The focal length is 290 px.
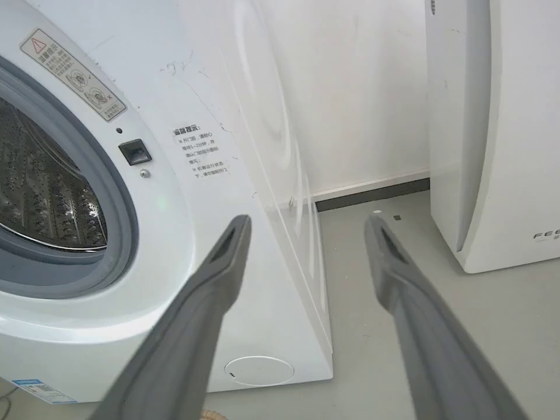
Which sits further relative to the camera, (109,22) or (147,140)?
(147,140)

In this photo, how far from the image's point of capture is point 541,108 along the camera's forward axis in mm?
347

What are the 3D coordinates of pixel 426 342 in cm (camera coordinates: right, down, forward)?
(3.4, 3.1, 6.4)

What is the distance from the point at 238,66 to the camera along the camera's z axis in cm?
30.7

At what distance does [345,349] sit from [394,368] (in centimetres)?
9.5

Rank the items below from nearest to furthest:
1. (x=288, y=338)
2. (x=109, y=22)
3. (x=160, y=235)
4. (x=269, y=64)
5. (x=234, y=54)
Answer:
(x=109, y=22)
(x=234, y=54)
(x=160, y=235)
(x=288, y=338)
(x=269, y=64)

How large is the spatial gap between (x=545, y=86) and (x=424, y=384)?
0.455m

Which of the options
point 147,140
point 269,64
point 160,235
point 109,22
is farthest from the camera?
point 269,64

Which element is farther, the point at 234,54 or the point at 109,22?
the point at 234,54

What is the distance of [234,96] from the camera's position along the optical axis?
0.264 m

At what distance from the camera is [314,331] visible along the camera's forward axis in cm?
40.5

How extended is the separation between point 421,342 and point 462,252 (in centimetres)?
59.6

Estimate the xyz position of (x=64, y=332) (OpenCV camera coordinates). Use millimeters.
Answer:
(-330, 187, 455)

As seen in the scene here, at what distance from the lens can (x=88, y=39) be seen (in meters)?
0.204

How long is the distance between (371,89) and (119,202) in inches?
24.43

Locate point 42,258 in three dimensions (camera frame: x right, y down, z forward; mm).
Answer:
(-372, 76, 468)

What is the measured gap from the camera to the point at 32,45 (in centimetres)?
22.6

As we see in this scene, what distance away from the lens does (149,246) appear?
34.9 cm

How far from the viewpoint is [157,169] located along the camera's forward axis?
0.283 m

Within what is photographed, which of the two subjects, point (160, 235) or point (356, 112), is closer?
point (160, 235)

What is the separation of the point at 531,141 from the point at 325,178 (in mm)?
525

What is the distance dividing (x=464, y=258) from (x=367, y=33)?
0.533 meters

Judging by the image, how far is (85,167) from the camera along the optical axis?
28.3 centimetres
